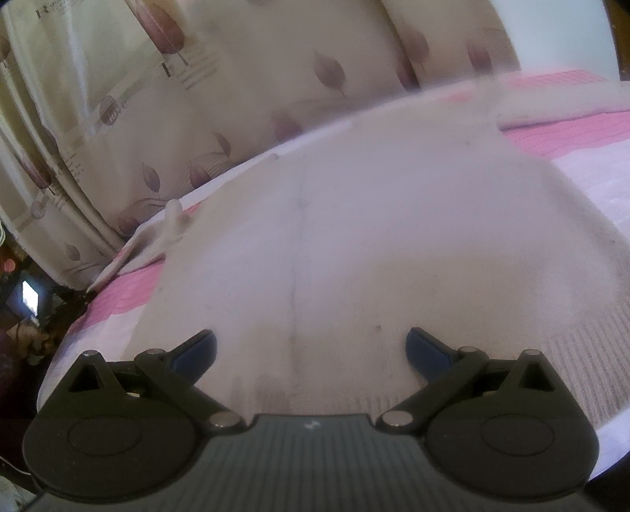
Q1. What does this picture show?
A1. A light-coloured long-sleeved knit top is spread out on a pink and white sheet in front of a patterned curtain, with a black gripper in the foreground.

Q2. How far is the garment near (x=354, y=236) from me, looking through this camera? Measure in inches. Just the number.
A2. 9.4

Q3. What depth does the camera see pixel (x=277, y=162) at? Measure in inches. Just the number.
A3. 18.5

Q4. How much is the distance from the garment near (x=354, y=236) to pixel (x=388, y=345)? Measure in inches. Just the number.
A4. 4.3

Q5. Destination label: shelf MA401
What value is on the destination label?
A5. The destination label says MA401.

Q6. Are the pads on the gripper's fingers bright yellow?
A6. No, the pads are dark blue.

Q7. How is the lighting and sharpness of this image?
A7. Fairly dim and slightly soft

